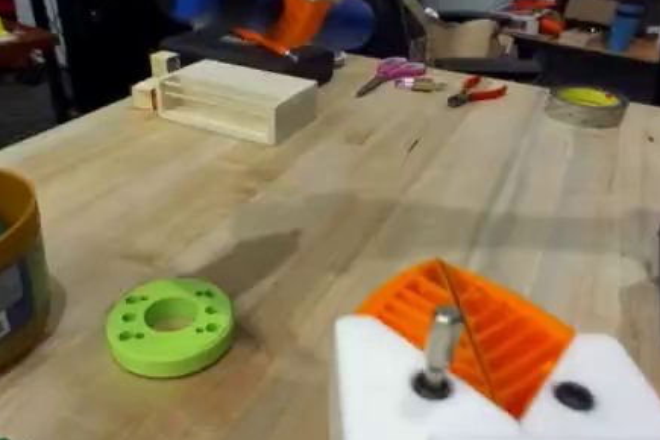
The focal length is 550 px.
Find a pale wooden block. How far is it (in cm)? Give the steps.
Location: (232, 100)
Endpoints: (157, 86), (315, 117)
Span in the image = sqrt((315 - 157)^2 + (117 - 86)^2) = 161 px
Real span: about 21.4 cm
Distance = focal length * real span / span in the image = 550 * 21.4 / 161 = 73.1 cm
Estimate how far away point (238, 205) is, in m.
0.56
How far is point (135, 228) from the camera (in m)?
0.52
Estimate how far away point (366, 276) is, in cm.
46.7
